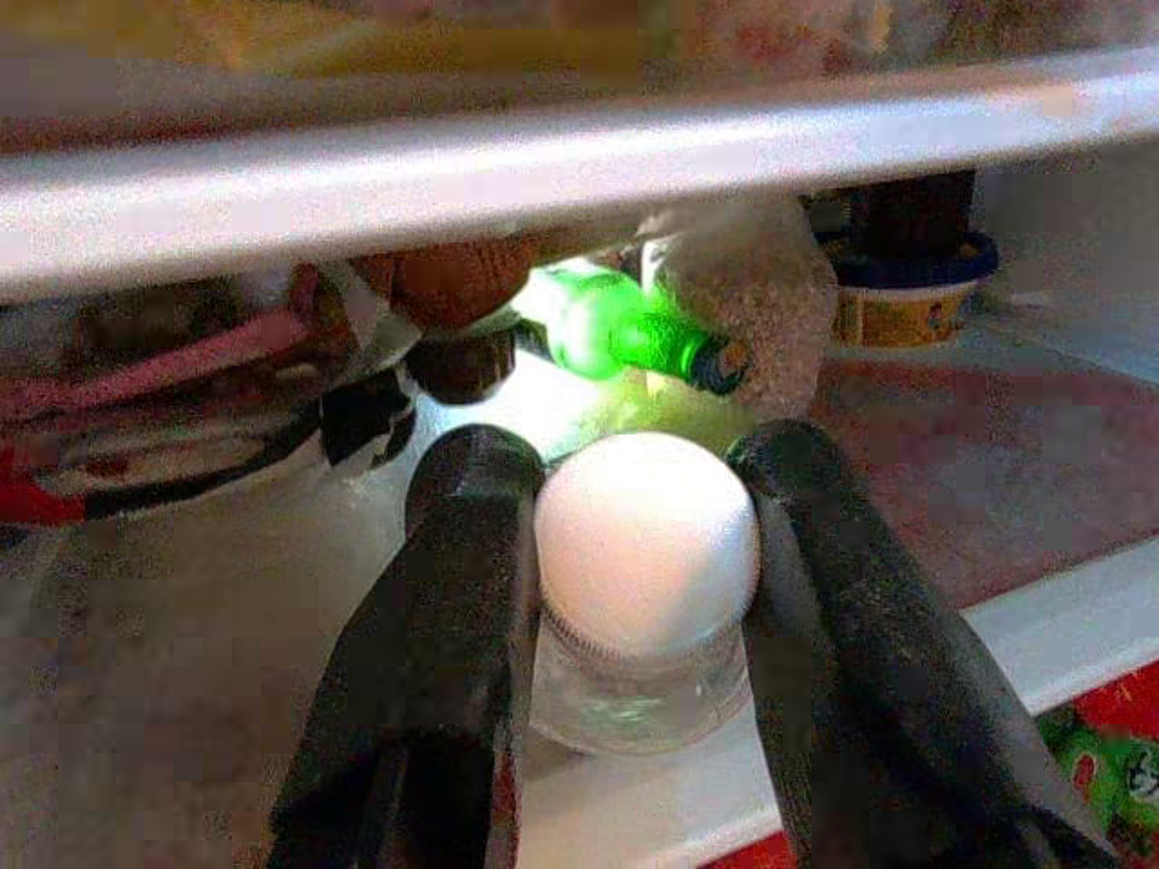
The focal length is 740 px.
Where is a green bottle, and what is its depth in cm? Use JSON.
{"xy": [598, 324], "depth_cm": 41.9}
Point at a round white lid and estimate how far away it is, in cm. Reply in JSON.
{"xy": [645, 520], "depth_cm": 8.1}
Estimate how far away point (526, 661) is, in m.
0.069
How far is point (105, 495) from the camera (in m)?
0.324
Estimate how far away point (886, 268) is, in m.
0.421
